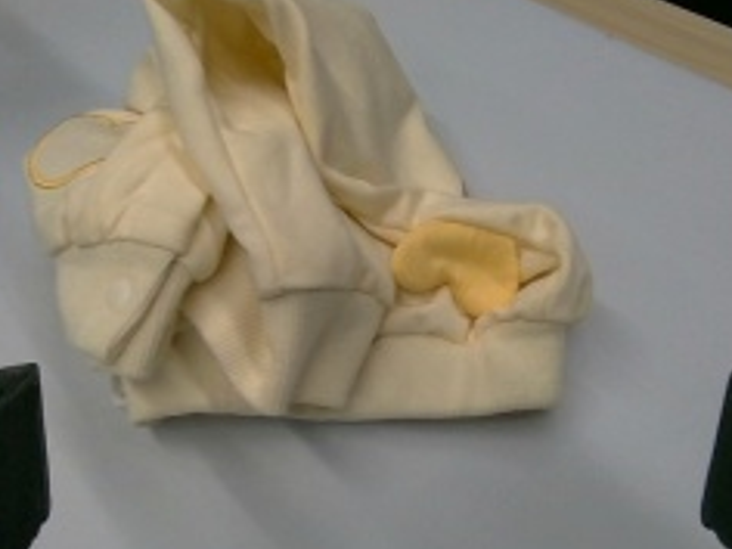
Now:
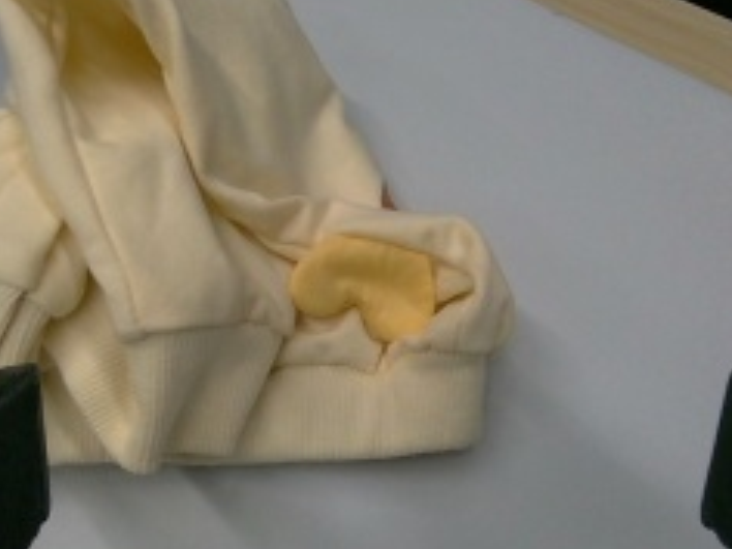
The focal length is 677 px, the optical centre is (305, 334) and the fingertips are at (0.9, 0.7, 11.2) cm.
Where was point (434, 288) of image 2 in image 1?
[518, 267]
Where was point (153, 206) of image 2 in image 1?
[286, 184]
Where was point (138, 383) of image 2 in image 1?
[273, 336]
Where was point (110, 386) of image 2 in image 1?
[241, 342]
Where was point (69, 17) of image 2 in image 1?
[205, 27]
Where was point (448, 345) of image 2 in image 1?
[535, 314]
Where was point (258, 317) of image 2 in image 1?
[368, 288]
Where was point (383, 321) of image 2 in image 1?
[471, 296]
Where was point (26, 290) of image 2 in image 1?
[178, 253]
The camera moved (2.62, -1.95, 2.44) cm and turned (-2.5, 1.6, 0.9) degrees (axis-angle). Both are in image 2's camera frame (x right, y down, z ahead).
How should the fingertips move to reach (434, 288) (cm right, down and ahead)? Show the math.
Match in image 1: (518, 267)
Lens distortion: small
With the camera's turn undone = (518, 267) rotated by (2.5, -1.6, -0.9) degrees = (497, 235)
Disparity in x = 497 - 434 = 63 px
Pixels from centre = 497 - 305 = 192 px
Depth = (focal length * move right - pixels from centre * move ahead) / disparity = (677 * 2.62 - 192 * 2.44) / 63 = (1773.74 - 468.48) / 63 = 1305.26 / 63 = 20.7 cm
Right of the camera = (x - centre x) * depth / focal length = (434 - 305) * 20.7 / 677 = 3.9 cm
Down from the camera = (y - centre y) * depth / focal length = (288 - 334) * 20.7 / 677 = -1.4 cm
From the fingertips = (right, down, depth) - fingertips = (3.9, -1.4, 20.7) - (0.9, 0.7, 11.2) = (3.0, -2.1, 9.5) cm
Between the fingers? no
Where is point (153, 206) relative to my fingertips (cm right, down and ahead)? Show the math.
Match in image 1: (286, 184)
Lens distortion: small
With the camera's turn undone = (286, 184) rotated by (2.5, -1.6, -0.9) degrees = (264, 153)
Disparity in x = 264 - 153 = 111 px
Pixels from centre = 264 - 305 = -41 px
Depth = (focal length * move right - pixels from centre * move ahead) / disparity = (677 * 2.62 - (-41) * 2.44) / 111 = (1773.74 - (-100.04)) / 111 = 1873.78 / 111 = 16.9 cm
Right of the camera = (x - centre x) * depth / focal length = (153 - 305) * 16.9 / 677 = -3.8 cm
Down from the camera = (y - centre y) * depth / focal length = (206 - 334) * 16.9 / 677 = -3.2 cm
From the fingertips = (right, down, depth) - fingertips = (-3.8, -3.2, 16.9) - (0.9, 0.7, 11.2) = (-4.7, -3.9, 5.7) cm
Between the fingers? no
